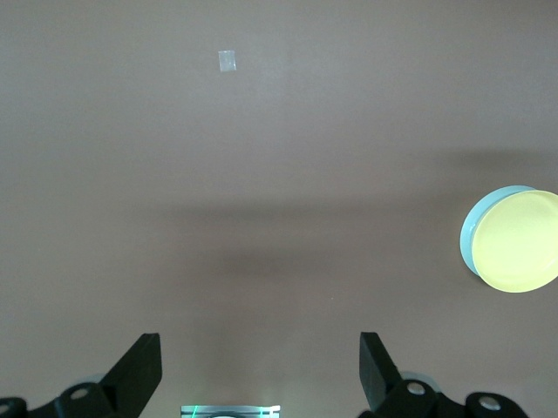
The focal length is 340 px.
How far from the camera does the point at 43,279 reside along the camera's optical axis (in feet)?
1.957

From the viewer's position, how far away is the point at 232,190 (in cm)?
56.7

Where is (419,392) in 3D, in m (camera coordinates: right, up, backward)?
(0.042, -0.054, -0.101)

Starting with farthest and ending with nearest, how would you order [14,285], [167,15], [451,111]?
[14,285] > [451,111] > [167,15]

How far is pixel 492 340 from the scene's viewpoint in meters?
0.667

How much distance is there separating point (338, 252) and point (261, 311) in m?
0.181

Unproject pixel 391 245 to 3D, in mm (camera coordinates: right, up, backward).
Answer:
(198, -58, -606)

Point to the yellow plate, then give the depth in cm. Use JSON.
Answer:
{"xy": [521, 242], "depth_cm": 59.8}

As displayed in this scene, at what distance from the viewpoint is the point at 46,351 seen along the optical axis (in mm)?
633

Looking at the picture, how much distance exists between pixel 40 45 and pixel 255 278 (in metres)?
0.495

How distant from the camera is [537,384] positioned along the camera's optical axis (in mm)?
698

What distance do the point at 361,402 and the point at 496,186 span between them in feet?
1.635

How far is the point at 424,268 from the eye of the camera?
2.037 feet

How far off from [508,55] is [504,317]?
18.82 inches

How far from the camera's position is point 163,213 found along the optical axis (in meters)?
0.573

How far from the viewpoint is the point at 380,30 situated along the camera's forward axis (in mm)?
513

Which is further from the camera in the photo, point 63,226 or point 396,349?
point 396,349

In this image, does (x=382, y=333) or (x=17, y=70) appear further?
(x=382, y=333)
